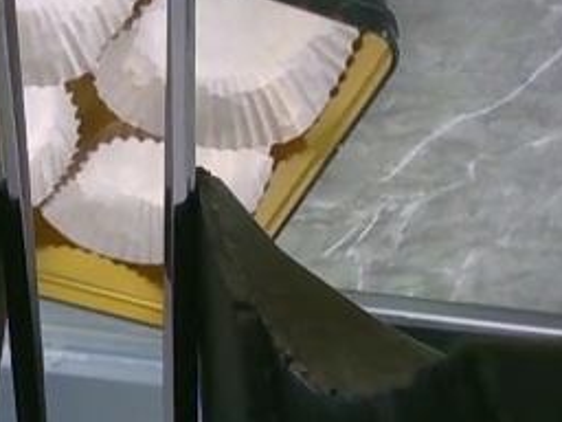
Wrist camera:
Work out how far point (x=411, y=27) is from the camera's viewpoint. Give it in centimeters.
32.5 centimeters from the camera.

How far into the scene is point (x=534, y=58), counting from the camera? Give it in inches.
Roughly 13.4 inches from the viewpoint.

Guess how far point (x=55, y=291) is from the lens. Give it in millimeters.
359 millimeters or so.

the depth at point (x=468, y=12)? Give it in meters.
0.322 meters or so.

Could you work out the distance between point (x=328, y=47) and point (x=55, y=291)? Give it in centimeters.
Around 15.2 centimeters, point to point.

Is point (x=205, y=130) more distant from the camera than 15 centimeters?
Yes

